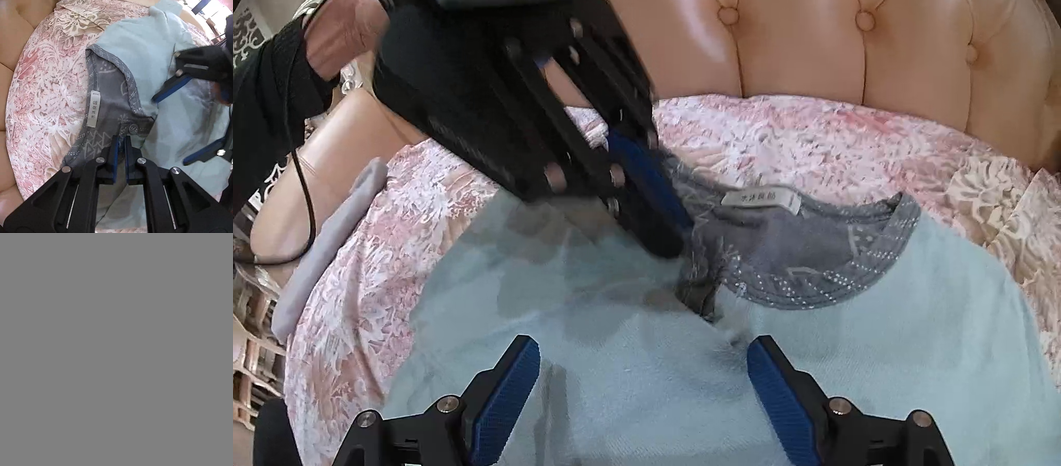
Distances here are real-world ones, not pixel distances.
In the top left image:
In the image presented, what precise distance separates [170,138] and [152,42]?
172 mm

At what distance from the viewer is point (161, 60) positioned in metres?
0.16

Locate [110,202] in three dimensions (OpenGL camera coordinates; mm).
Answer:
(-10, -125, -126)

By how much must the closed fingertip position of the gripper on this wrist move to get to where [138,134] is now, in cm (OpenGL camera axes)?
(2.3, 0.9, -0.7)

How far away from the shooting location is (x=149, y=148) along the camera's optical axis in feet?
0.45

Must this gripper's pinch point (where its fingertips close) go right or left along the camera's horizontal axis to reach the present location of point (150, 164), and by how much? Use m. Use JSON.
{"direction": "right", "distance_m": 0.020}

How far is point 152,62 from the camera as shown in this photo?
15.5 cm

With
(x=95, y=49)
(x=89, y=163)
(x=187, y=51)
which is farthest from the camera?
(x=95, y=49)

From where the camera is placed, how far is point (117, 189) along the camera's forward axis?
0.13 metres

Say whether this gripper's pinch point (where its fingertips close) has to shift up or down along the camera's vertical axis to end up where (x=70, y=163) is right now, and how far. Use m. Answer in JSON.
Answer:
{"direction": "down", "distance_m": 0.029}

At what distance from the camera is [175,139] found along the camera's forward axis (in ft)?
0.44

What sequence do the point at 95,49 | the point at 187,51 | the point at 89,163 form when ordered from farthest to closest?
1. the point at 95,49
2. the point at 187,51
3. the point at 89,163

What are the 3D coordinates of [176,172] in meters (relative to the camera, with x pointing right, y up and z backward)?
(0.042, -0.041, -0.064)

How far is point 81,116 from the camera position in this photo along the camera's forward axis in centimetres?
13.8

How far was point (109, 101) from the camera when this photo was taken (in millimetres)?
136

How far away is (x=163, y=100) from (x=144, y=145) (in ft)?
0.22

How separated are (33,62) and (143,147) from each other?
0.25 m

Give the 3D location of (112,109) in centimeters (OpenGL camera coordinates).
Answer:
(-0.6, 0.8, -13.6)

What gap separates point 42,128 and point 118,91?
4.76 inches

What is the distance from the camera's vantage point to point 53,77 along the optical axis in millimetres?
146

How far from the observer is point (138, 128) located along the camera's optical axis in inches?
5.47

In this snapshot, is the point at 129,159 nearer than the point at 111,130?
Yes

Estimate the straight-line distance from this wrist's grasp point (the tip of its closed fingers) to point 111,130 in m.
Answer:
0.02

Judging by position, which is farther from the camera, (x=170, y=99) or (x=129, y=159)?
(x=170, y=99)

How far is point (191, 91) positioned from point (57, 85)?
21.5 centimetres

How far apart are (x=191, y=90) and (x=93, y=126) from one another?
0.17m

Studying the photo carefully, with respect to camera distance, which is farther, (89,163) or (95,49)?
(95,49)
